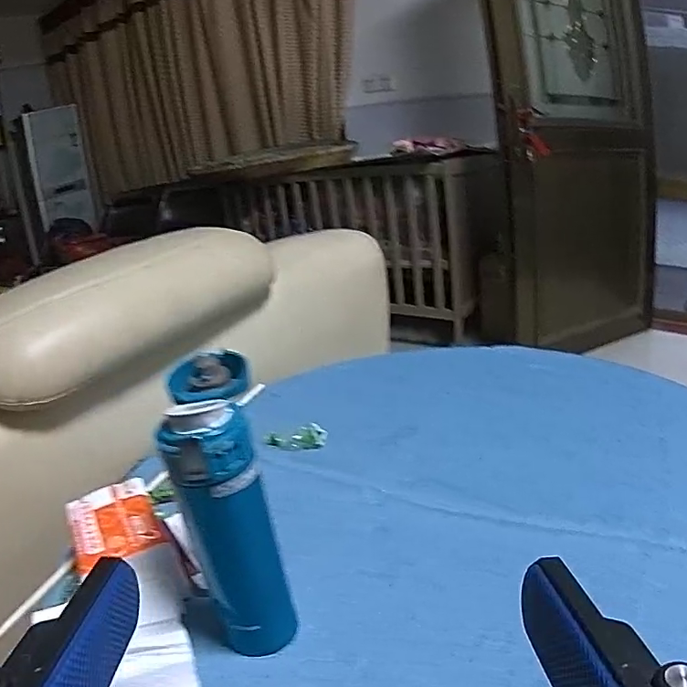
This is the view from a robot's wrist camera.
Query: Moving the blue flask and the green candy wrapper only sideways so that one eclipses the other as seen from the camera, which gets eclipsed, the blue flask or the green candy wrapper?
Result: the green candy wrapper
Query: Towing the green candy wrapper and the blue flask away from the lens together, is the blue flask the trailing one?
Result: yes
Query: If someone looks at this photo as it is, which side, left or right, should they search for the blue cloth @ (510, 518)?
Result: right
